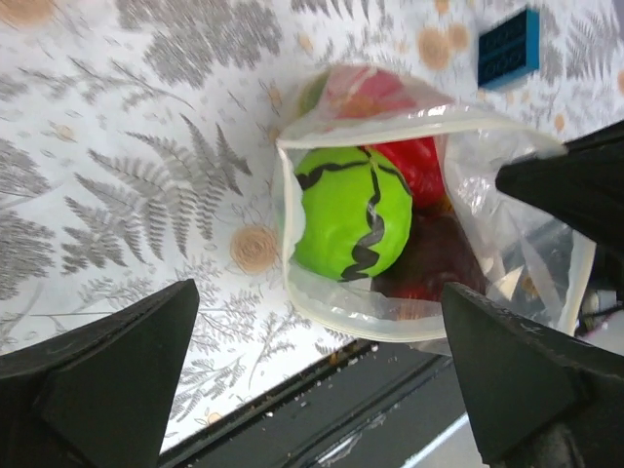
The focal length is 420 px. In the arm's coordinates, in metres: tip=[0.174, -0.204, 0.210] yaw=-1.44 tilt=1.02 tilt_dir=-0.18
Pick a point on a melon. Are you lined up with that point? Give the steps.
Melon: at (352, 226)
Spot straight below the gripper: (204, 278)
Offset right in the picture ≈ 0.043 m
Offset up in the picture ≈ 0.030 m
Picture right, in the arm's axes = (cos(yaw), sin(yaw)) = (cos(-1.44), sin(-1.44)) = (0.130, -0.991)
Picture up, in the arm's axes = (-sin(yaw), cos(yaw)) = (0.991, 0.130)
Move = offset right * picture right + offset up * picture up = 0.043 * (0.130, -0.991) + 0.030 * (0.991, 0.130) = (0.035, -0.039) m
Goal = tip + move = (0.174, -0.204) + (0.035, -0.039) = (0.209, -0.243) m
Distance to move = sqrt(0.035^2 + (-0.039)^2) = 0.052 m
Lined up (within 0.02 m)? 0.052 >= 0.02, so no
